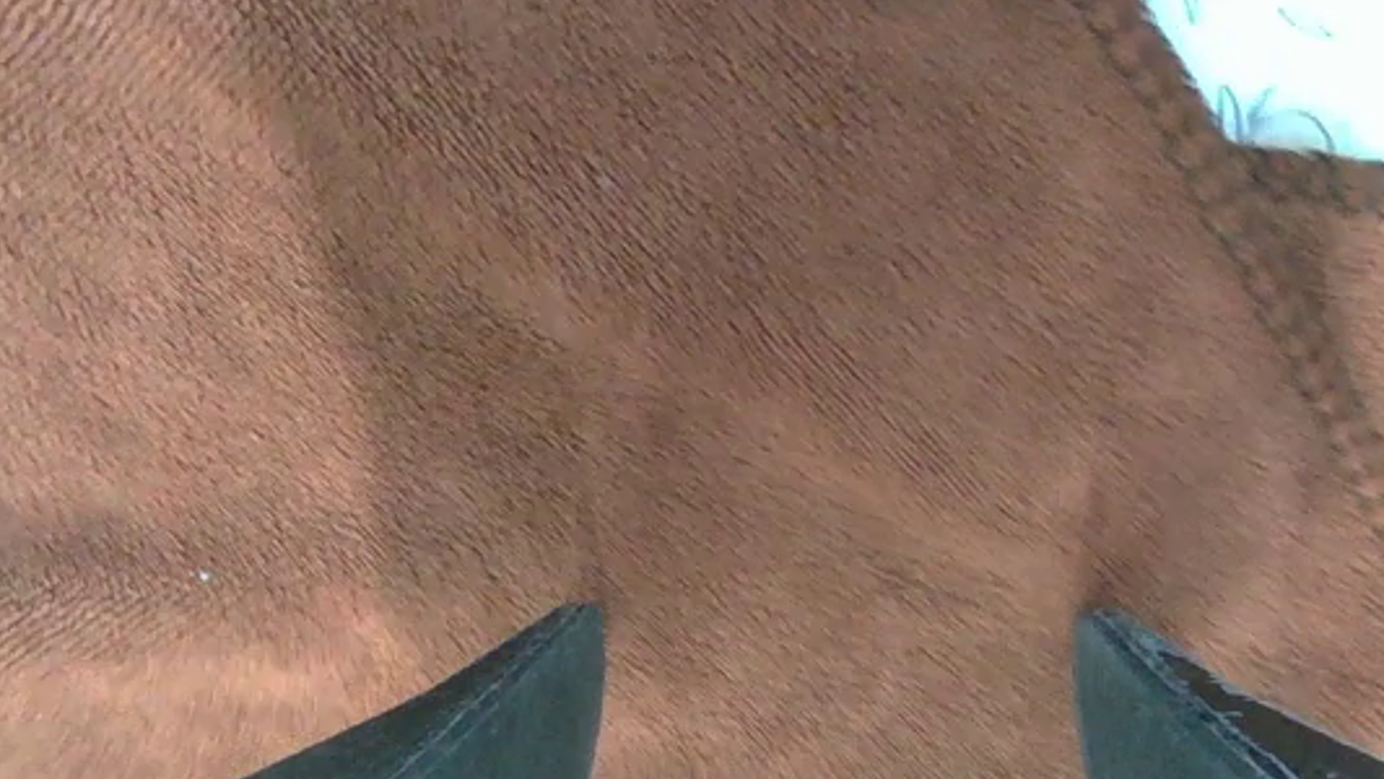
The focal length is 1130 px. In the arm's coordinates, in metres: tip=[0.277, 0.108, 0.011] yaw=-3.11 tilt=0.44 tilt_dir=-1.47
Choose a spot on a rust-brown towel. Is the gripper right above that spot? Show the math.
Rust-brown towel: at (421, 247)
Going straight down, the gripper lands at: (837, 586)
Gap right in the image ~ -0.052 m
Gap up in the image ~ 0.048 m
Image right, in the arm's axes = (cos(yaw), sin(yaw)) = (cos(-3.11), sin(-3.11)) = (-1.000, -0.032)
Image up, in the arm's axes = (-sin(yaw), cos(yaw)) = (0.032, -1.000)
Move = gap right * image right + gap up * image up = -0.052 * (-1.000, -0.032) + 0.048 * (0.032, -1.000) = (0.054, -0.046) m
Target = tip + move = (0.277, 0.108) + (0.054, -0.046) = (0.331, 0.062) m
Distance to move = sqrt(0.054**2 + (-0.046)**2) = 0.071 m
Lined up (within 0.02 m)? 0.071 >= 0.02, so no
